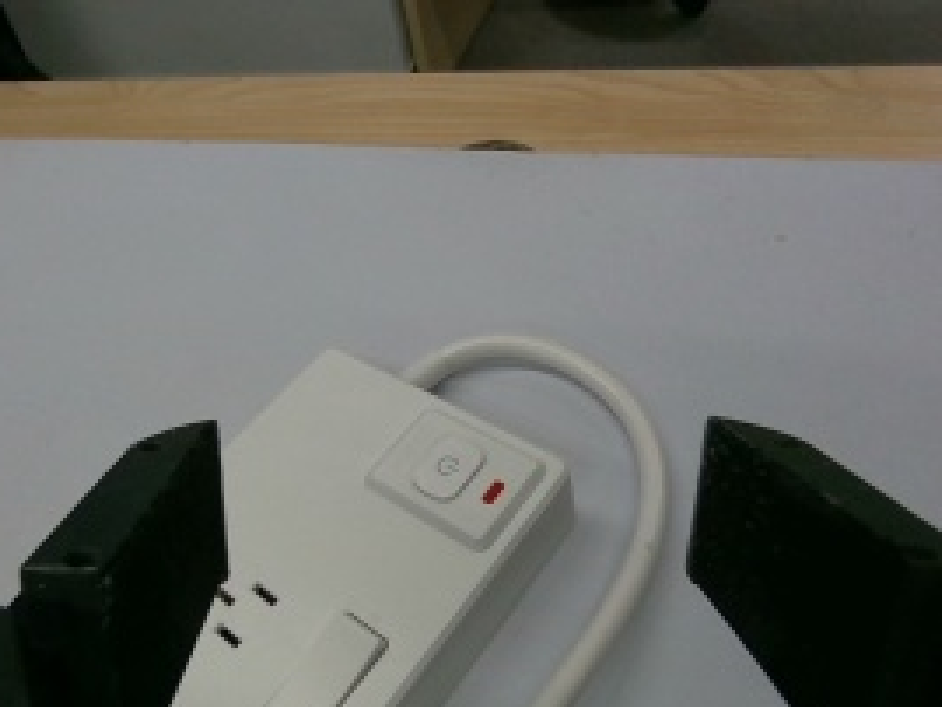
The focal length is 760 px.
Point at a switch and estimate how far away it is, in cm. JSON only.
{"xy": [348, 649], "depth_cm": 16.8}
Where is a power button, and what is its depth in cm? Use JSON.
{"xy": [442, 470], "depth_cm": 19.0}
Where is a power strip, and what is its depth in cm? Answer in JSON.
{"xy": [397, 509], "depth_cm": 18.9}
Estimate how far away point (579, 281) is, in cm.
25.7
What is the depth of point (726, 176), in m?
0.273
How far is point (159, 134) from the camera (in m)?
0.421
